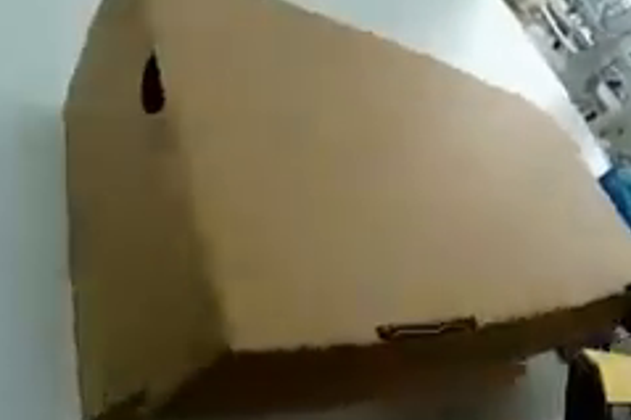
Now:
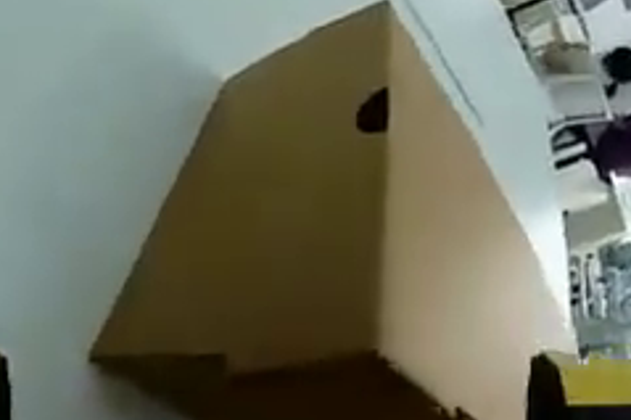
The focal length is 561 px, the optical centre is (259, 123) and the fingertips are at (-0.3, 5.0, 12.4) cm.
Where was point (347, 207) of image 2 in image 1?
[163, 200]
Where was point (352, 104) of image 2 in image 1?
[137, 87]
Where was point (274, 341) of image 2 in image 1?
[170, 361]
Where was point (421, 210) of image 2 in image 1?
[242, 154]
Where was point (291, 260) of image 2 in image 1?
[151, 262]
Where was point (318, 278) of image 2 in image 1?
[173, 274]
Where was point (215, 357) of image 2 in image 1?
[143, 384]
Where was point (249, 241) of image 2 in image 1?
[121, 255]
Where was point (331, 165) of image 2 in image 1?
[141, 159]
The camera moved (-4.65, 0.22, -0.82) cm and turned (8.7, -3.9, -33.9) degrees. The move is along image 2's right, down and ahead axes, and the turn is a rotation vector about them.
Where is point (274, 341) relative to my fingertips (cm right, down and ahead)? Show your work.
In image 1: (170, 361)
Lens distortion: large, but it has little effect on this depth
Corrected for the turn = (170, 361) rotated by (-8.7, 3.9, 33.9) degrees = (53, 372)
Disparity in x = 53 − 274 = -221 px
Pixels from centre = 53 − 259 = -206 px
Depth = (focal length × move right − pixels from centre × move ahead) ÷ disparity = (561 × (-4.65) − (-206) × (-0.82)) ÷ (-221) = (-2608.65 − 168.92) ÷ (-221) = -2777.57 ÷ (-221) = 12.6 cm
Right of the camera ≈ 0.4 cm
Down from the camera ≈ 5.2 cm
From the fingertips = (right, down, depth) − fingertips = (0.4, 5.2, 12.6) − (-0.3, 5.0, 12.4) = (0.7, 0.2, 0.2) cm
Between the fingers? yes
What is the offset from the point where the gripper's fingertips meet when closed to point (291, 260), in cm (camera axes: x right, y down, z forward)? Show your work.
In image 1: (151, 262)
Lens distortion: small
Corrected for the turn = (151, 262) rotated by (-8.7, 3.9, 33.9) degrees = (99, 272)
Disparity in x = 99 − 291 = -192 px
Pixels from centre = 99 − 259 = -160 px
Depth = (focal length × move right − pixels from centre × move ahead) ÷ disparity = (561 × (-4.65) − (-160) × (-0.82)) ÷ (-192) = (-2608.65 − 131.2) ÷ (-192) = -2739.85 ÷ (-192) = 14.3 cm
Right of the camera = (x − centre x) × depth ÷ focal length = (291 − 259) × 14.3 ÷ 561 = 0.8 cm
Down from the camera = (y − centre y) × depth ÷ focal length = (260 − 123) × 14.3 ÷ 561 = 3.5 cm
From the fingertips = (right, down, depth) − fingertips = (0.8, 3.5, 14.3) − (-0.3, 5.0, 12.4) = (1.1, -1.5, 1.9) cm
Between the fingers? no
